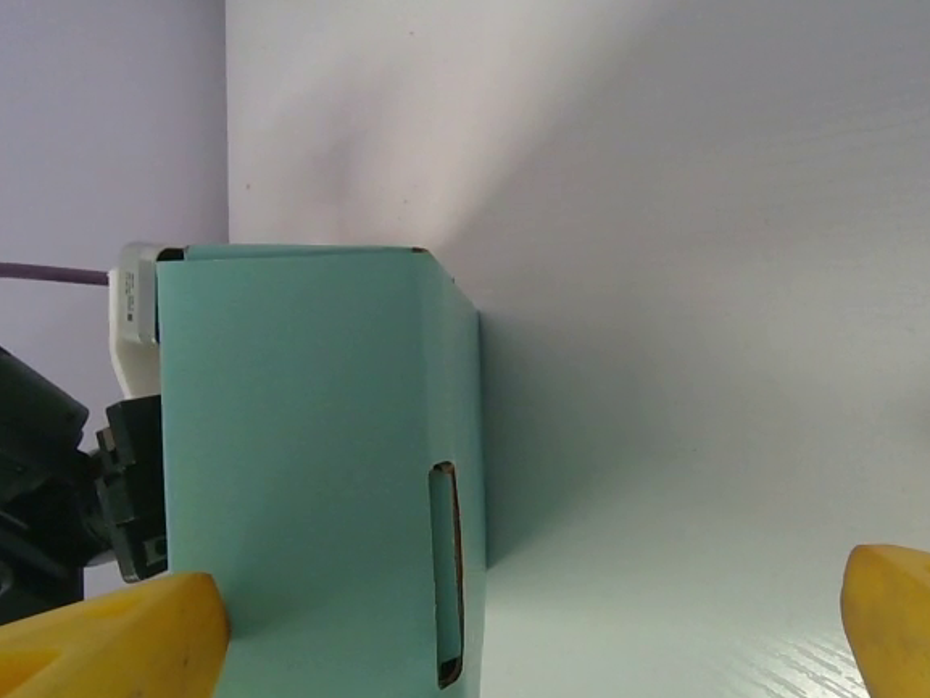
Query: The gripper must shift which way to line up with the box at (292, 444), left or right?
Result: left
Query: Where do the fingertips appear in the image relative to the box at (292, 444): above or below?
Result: below
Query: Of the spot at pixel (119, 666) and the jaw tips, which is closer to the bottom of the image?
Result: the spot at pixel (119, 666)
